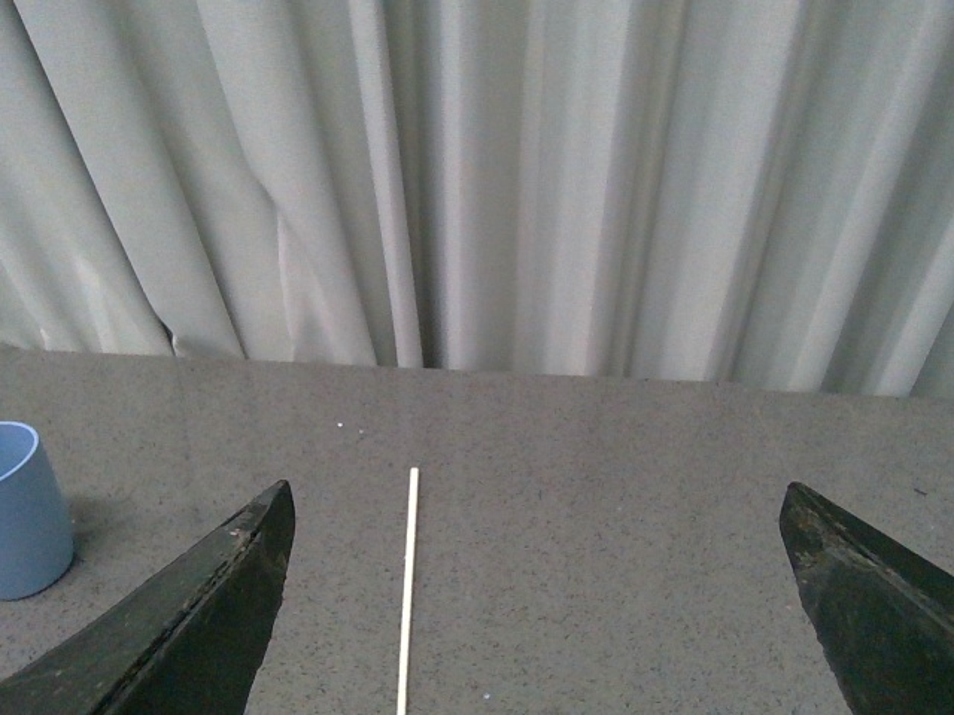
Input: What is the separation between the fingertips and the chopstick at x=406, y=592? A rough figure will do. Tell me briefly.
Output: The chopstick at x=406, y=592 is 14 inches away.
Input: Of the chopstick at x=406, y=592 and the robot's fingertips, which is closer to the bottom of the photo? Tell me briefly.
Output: The chopstick at x=406, y=592 is nearer the bottom of the photo than the robot's fingertips.
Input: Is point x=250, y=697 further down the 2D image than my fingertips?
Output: Yes.
